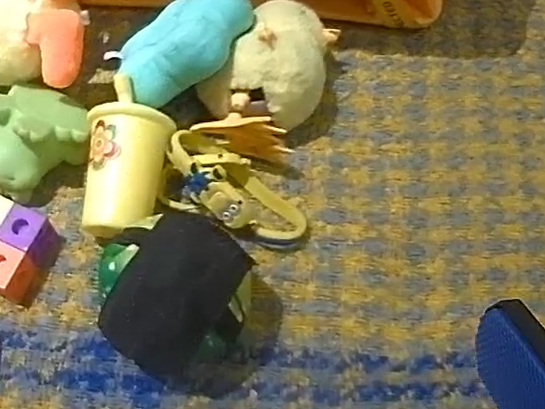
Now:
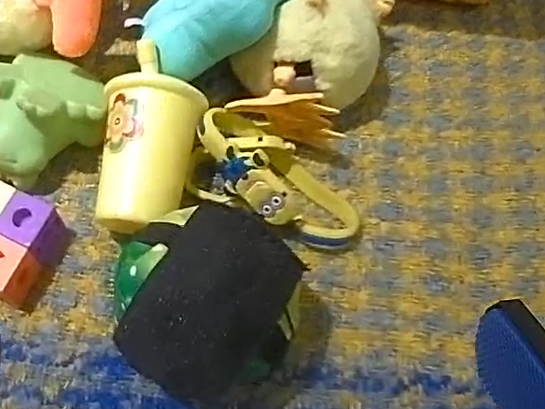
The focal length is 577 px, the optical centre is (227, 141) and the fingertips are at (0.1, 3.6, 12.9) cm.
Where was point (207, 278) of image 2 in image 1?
[171, 273]
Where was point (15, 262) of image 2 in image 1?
[15, 264]
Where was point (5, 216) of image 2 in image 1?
[5, 225]
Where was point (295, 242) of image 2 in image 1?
[251, 243]
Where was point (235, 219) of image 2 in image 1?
[195, 224]
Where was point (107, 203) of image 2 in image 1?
[91, 212]
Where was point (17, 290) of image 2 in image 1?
[17, 288]
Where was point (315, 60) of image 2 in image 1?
[266, 87]
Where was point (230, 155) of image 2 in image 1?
[194, 170]
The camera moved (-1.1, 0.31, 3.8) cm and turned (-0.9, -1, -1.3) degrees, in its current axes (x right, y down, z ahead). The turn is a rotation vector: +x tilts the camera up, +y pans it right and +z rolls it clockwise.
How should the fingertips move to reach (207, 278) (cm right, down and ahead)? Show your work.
In image 1: (171, 273)
Lens distortion: small
With the camera's turn undone = (171, 273) rotated by (0.9, 1, 1.3) degrees = (178, 262)
Disparity in x = 178 - 207 = -29 px
Pixels from centre = 178 - 227 = -49 px
Depth = (focal length * move right - pixels from centre * move ahead) / disparity = (577 * (-1.1) - (-49) * 3.8) / (-29) = (-634.7 - (-186.2)) / (-29) = -448.5 / (-29) = 15.5 cm
Right of the camera = (x - centre x) * depth / focal length = (207 - 227) * 15.5 / 577 = -0.5 cm
Down from the camera = (y - centre y) * depth / focal length = (278 - 141) * 15.5 / 577 = 3.7 cm
From the fingertips = (right, down, depth) - fingertips = (-0.5, 3.7, 15.5) - (0.1, 3.6, 12.9) = (-0.6, 0.1, 2.6) cm
Between the fingers? no
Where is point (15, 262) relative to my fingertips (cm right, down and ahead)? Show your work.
In image 1: (15, 264)
Lens distortion: noticeable, but triangulation still works here
With the camera's turn undone = (15, 264) rotated by (0.9, 1, 1.3) degrees = (24, 249)
Disparity in y = 249 - 262 = -13 px
Pixels from centre = 249 - 141 = 108 px
Depth = (focal length * move down - pixels from centre * move ahead) / disparity = (577 * 0.31 - 108 * 3.8) / (-13) = (178.87 - 410.4) / (-13) = -231.53 / (-13) = 17.8 cm
Right of the camera ~ -7.0 cm
Down from the camera ~ 4.0 cm
From the fingertips = (right, down, depth) - fingertips = (-7.0, 4.0, 17.8) - (0.1, 3.6, 12.9) = (-7.1, 0.4, 4.9) cm
Between the fingers? no
